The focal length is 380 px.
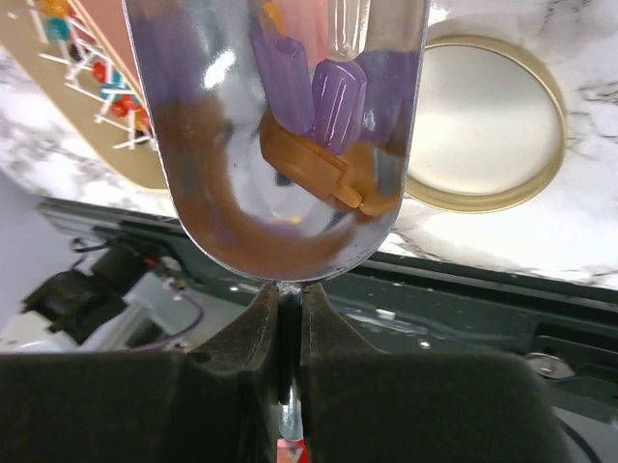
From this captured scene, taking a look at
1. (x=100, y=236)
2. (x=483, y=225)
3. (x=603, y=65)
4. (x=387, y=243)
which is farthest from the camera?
(x=100, y=236)

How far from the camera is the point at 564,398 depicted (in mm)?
292

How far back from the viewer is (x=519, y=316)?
0.253 m

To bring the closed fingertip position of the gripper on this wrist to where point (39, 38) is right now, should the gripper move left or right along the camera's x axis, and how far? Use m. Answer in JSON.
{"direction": "left", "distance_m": 0.162}

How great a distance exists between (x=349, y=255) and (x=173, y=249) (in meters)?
0.430

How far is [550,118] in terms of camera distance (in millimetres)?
148

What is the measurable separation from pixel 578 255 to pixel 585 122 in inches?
3.06

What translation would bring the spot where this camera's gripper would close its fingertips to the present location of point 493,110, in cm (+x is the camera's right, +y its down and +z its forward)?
(8.2, -7.1, 0.8)

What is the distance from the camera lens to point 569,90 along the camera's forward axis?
0.139 meters

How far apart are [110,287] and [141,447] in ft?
1.769

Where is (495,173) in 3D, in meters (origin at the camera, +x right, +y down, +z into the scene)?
(0.087, -0.029, 0.178)

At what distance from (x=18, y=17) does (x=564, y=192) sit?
0.311 m

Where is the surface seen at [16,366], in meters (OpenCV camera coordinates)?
(-0.026, 0.012, 0.033)

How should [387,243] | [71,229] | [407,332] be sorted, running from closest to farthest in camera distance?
1. [387,243]
2. [407,332]
3. [71,229]

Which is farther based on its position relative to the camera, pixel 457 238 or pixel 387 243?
pixel 387 243

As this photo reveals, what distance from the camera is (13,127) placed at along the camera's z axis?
449 millimetres

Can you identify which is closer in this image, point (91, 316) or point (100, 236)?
point (91, 316)

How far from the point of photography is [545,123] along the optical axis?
151 mm

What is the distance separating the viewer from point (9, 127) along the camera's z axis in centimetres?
45.6

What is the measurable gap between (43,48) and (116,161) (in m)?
0.080

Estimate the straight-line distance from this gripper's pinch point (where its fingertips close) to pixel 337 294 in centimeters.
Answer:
21.6

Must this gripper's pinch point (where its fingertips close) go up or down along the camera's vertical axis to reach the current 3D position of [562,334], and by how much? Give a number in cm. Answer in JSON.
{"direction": "down", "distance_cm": 4.5}

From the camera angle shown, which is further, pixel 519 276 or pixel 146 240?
pixel 146 240

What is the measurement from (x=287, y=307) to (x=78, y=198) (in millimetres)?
532

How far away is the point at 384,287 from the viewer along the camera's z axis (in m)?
0.310

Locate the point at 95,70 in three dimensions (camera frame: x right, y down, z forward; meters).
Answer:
(-0.142, -0.107, 0.246)

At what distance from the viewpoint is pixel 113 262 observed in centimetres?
51.1
